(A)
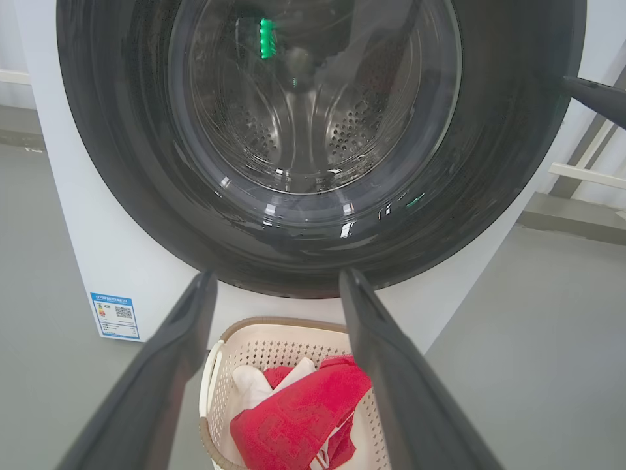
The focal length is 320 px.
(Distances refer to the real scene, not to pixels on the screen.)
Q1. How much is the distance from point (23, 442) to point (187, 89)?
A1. 53.6 centimetres.

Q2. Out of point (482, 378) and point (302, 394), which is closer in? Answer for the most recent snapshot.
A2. Point (302, 394).

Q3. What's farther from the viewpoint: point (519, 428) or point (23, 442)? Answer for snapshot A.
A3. Point (519, 428).

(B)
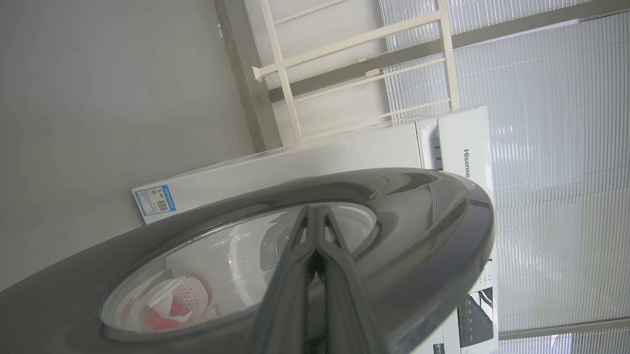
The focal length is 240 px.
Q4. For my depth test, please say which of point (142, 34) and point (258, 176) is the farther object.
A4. Point (142, 34).

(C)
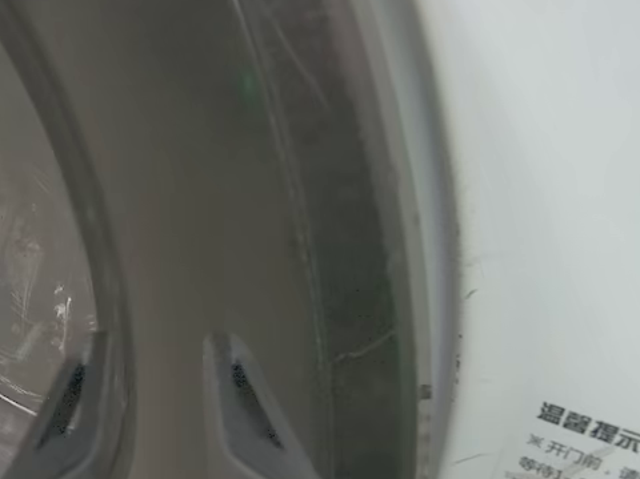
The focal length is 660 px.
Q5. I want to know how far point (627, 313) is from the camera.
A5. 14.4 centimetres.

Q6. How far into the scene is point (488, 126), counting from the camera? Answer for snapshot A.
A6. 32.9 centimetres.

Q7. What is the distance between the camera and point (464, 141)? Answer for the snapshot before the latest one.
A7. 43.4 centimetres.

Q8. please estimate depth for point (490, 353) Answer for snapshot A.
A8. 73.6 centimetres.

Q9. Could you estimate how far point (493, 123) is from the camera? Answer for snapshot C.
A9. 14.2 centimetres.

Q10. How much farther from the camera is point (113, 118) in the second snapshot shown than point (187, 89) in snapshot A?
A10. 26.2 centimetres.

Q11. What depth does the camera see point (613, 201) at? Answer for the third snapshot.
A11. 13.8 centimetres.

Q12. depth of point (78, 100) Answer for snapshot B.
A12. 52.1 centimetres.

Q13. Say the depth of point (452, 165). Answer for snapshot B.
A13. 44.4 centimetres.

